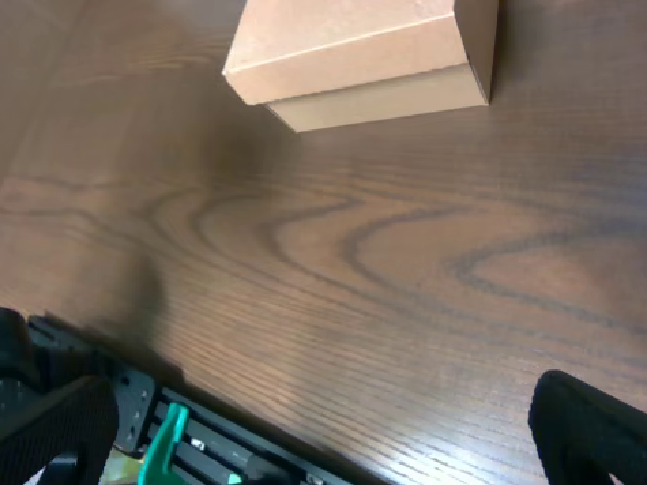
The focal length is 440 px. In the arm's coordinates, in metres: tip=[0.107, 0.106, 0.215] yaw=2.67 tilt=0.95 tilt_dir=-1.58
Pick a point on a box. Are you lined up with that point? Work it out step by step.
Box: at (345, 61)
Going straight down, the gripper lands at: (514, 416)
Offset right in the picture ≈ -0.065 m
Offset up in the picture ≈ 0.242 m
Picture right, in the arm's axes = (cos(yaw), sin(yaw)) = (cos(2.67), sin(2.67)) = (-0.891, 0.454)
Picture up, in the arm's axes = (-sin(yaw), cos(yaw)) = (-0.454, -0.891)
Move = offset right × picture right + offset up × picture up = -0.065 × (-0.891, 0.454) + 0.242 × (-0.454, -0.891) = (-0.052, -0.245) m
New position = tip + move = (0.107, 0.106) + (-0.052, -0.245) = (0.055, -0.139) m
Distance to move = √((-0.052)² + (-0.245)²) = 0.250 m
Lined up (within 0.02 m)? 0.250 ≥ 0.02, so no
